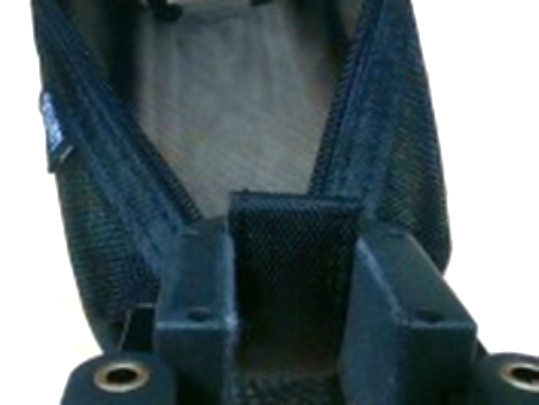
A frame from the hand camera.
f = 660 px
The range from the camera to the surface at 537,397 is seventy millimetres.
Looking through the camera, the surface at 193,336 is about seventy-three millimetres away.
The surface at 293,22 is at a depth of two hundred fifty-seven millimetres.
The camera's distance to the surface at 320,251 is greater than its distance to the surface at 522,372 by twenty-one millimetres.
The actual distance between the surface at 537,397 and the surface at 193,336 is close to thirty-seven millimetres.
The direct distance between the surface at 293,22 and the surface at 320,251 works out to one hundred seventy-eight millimetres.
